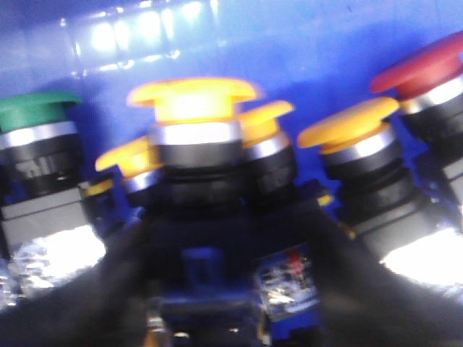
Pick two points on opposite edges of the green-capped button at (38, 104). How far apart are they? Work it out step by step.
Real size: about 1.2 cm
Endpoints: (36, 93), (42, 124)
Size in the image = sqrt((42 - 36)^2 + (124 - 93)^2) = 32 px
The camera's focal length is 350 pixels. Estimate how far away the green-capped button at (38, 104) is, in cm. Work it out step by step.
Distance = focal length * real size / size in the image = 350 * 1.2 / 32 = 13.1 cm
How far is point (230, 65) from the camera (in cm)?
15.8
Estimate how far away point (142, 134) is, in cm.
16.3
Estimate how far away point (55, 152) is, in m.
0.136
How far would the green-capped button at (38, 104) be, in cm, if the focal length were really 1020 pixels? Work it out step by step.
Distance = focal length * real size / size in the image = 1020 * 1.2 / 32 = 38.2 cm
